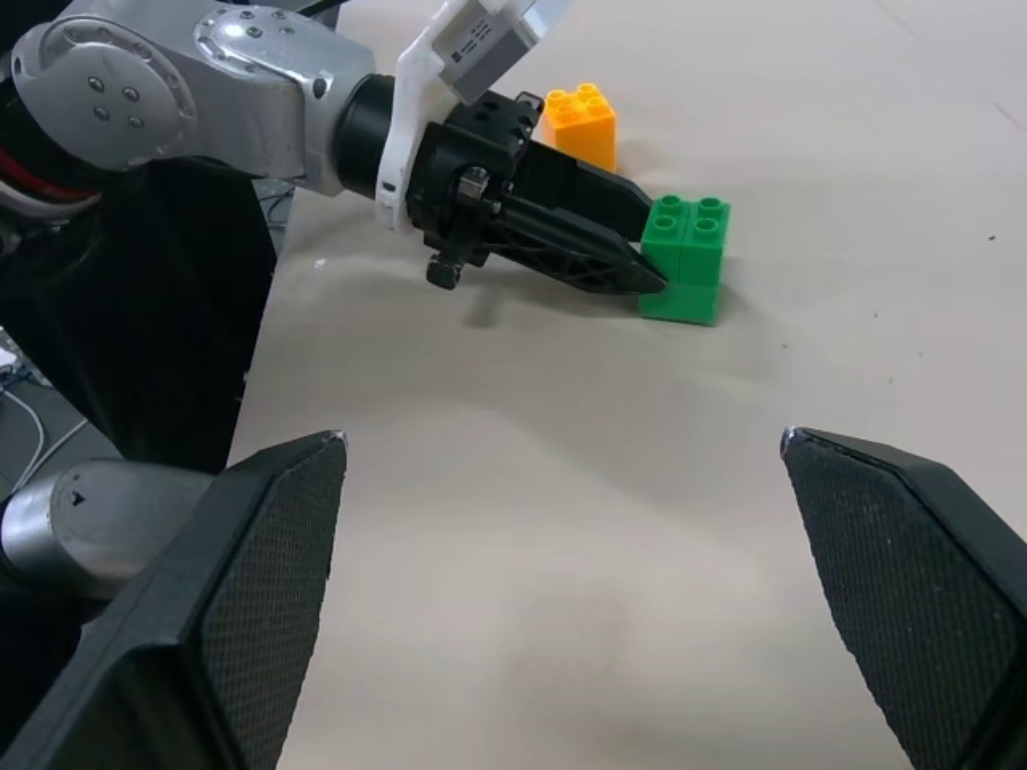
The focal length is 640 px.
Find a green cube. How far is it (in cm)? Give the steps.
Location: (687, 259)
Opposite edges: (673, 320), (688, 200)
Size in pixels = √((688 − 673)² + (320 − 200)²) = 121 px
Real size ≈ 4.5 cm
Depth = focal length × real size / size in pixels = 640 × 4.5 / 121 = 23.8 cm
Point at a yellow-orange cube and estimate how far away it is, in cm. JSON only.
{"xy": [580, 124], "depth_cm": 29.1}
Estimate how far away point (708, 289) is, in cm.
23.5
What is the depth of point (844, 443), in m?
0.09
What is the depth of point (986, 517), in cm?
6.8
